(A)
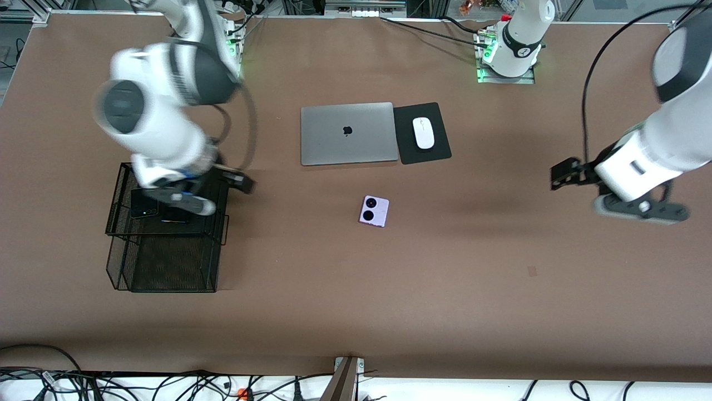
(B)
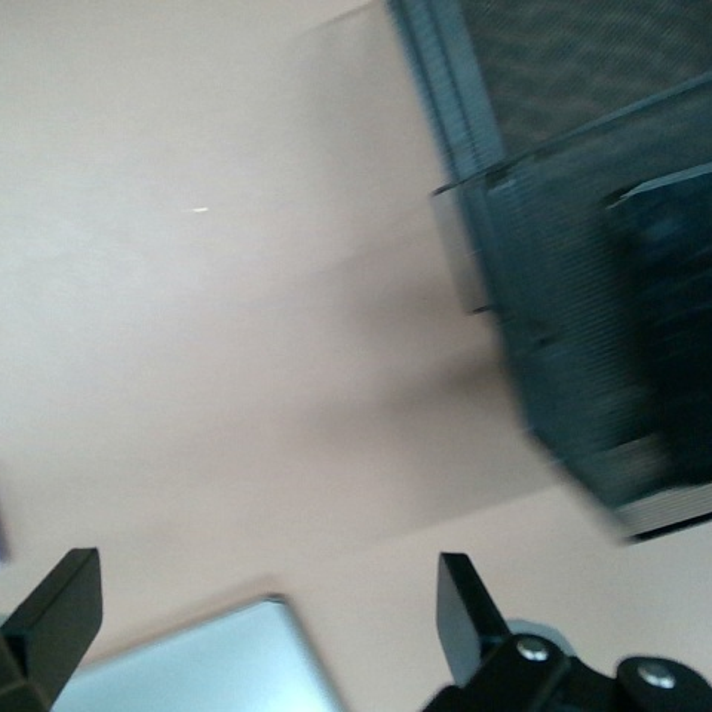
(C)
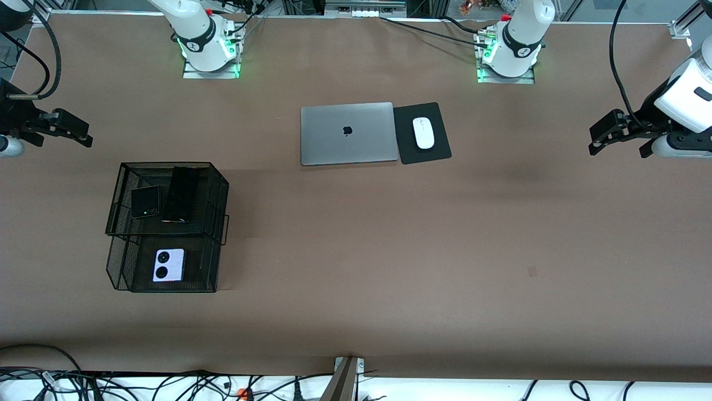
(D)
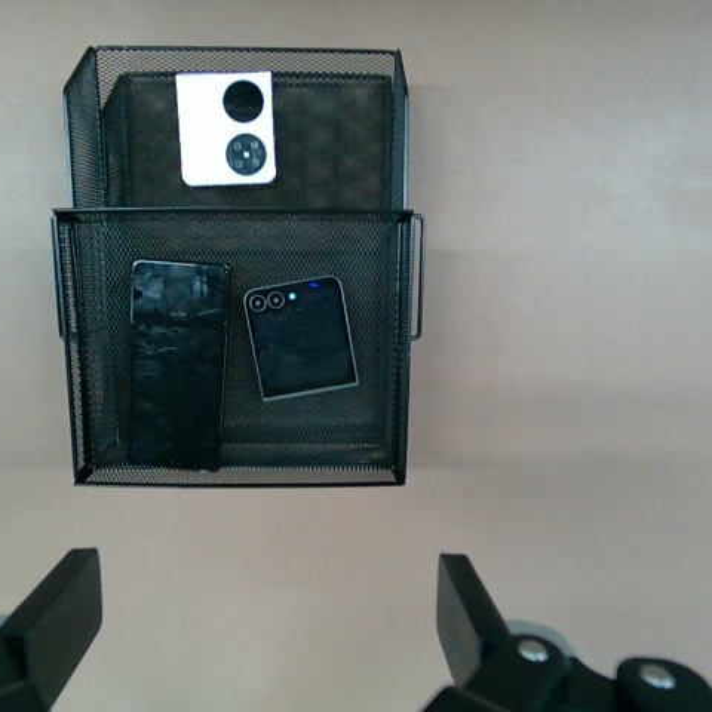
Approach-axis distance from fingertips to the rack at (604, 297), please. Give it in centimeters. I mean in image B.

12.7 cm ahead.

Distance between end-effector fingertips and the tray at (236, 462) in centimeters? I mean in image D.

Approximately 28.9 cm.

